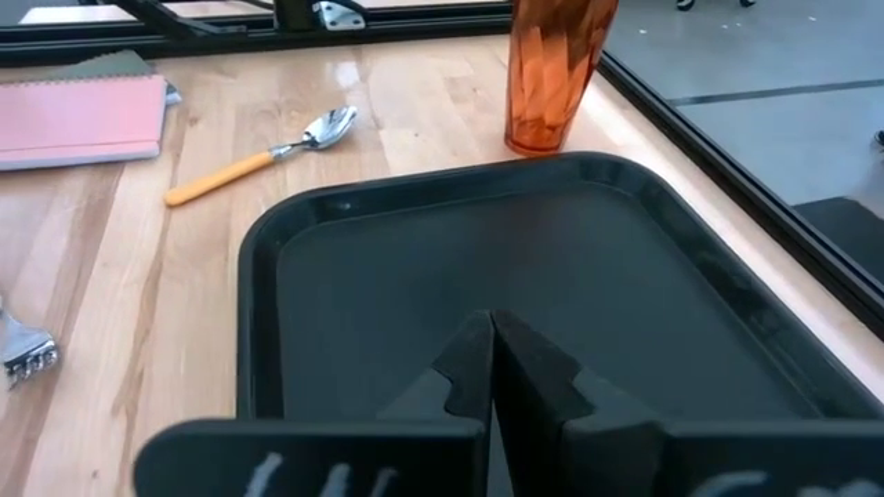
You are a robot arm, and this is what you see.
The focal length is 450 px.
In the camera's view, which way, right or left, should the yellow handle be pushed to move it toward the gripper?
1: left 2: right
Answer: 2
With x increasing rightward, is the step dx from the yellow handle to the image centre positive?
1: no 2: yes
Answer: 2
